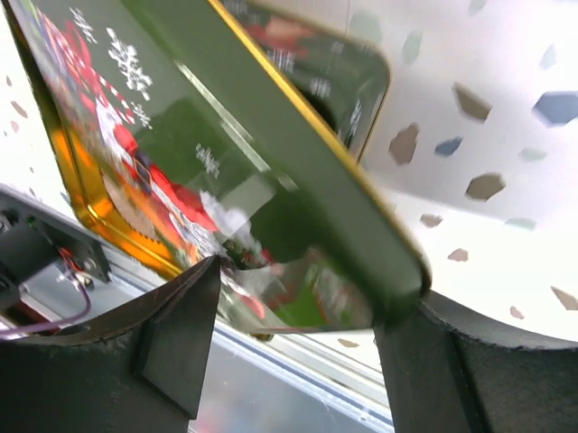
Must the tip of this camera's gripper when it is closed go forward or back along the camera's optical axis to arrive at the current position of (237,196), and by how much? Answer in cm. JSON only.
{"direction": "back", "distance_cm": 4.1}

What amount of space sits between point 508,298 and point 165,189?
176mm

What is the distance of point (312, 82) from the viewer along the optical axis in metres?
0.11

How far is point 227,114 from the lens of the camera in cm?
9.0

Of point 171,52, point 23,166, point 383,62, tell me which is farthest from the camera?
point 23,166

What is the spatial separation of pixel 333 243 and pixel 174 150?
6.4 centimetres

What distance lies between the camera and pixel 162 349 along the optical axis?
0.279ft

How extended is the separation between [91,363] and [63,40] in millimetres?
126

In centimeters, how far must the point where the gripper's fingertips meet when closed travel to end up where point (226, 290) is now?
3.9

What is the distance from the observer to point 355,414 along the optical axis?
1.077 feet

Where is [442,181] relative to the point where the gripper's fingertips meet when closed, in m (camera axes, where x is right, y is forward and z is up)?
(0.069, 0.015, 0.037)

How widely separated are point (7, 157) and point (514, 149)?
0.48 metres

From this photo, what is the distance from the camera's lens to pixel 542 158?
0.454ft

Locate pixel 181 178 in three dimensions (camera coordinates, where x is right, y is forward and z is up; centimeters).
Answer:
(-4.1, 12.7, 1.6)

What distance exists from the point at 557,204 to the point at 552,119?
37mm

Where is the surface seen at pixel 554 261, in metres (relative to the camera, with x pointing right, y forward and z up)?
(0.117, 0.160, -0.018)

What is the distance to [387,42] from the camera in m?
0.14

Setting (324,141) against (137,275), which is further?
(137,275)

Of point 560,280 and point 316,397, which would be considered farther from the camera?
point 316,397

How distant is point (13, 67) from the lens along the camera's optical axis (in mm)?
282

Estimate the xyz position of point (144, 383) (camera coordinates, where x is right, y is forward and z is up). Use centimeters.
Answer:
(-3.3, 7.6, -3.5)

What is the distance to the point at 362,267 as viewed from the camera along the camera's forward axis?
0.09 metres

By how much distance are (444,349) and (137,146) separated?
127 millimetres

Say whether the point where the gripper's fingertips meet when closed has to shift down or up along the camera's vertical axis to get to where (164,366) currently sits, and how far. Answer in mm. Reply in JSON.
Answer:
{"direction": "down", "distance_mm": 18}

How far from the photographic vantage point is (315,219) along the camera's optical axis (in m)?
0.09

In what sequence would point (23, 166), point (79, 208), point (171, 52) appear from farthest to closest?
1. point (23, 166)
2. point (79, 208)
3. point (171, 52)
